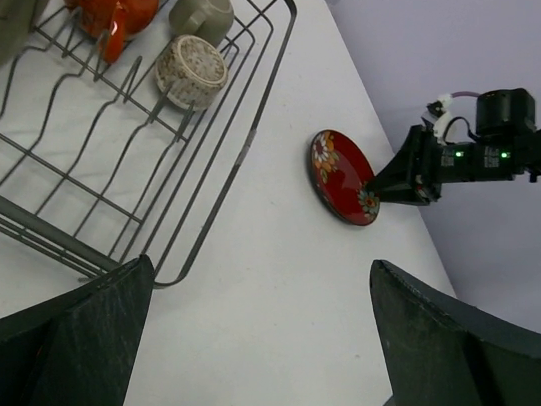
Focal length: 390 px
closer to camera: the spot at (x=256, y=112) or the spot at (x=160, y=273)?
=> the spot at (x=160, y=273)
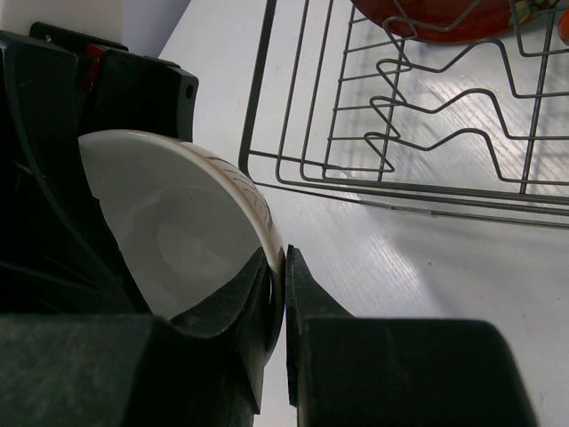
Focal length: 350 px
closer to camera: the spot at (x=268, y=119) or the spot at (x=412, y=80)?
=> the spot at (x=412, y=80)
